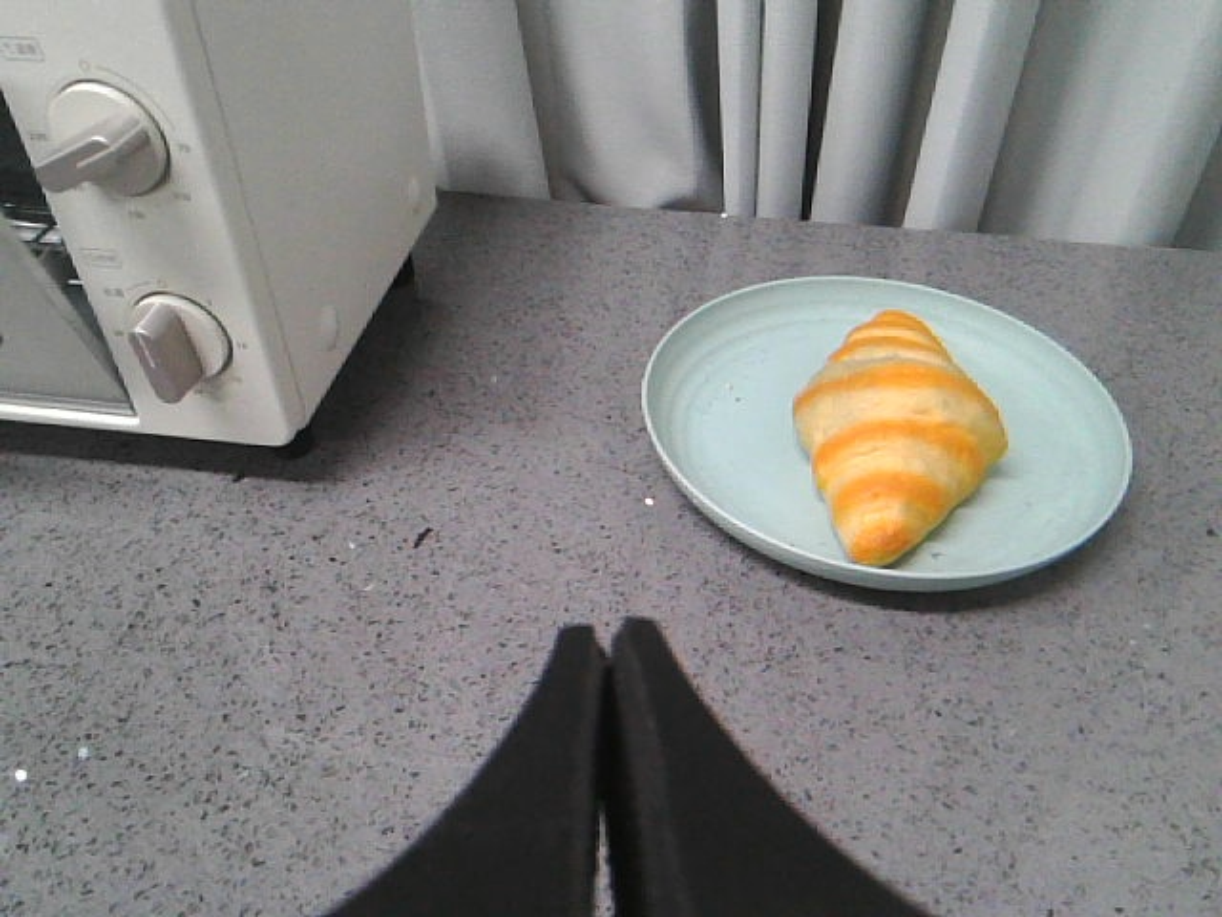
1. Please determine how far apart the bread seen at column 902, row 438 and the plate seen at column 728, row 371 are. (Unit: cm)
11.4
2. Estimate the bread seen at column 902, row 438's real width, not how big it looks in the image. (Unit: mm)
75
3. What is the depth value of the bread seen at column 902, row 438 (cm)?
36.0
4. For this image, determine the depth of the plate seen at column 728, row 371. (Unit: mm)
454
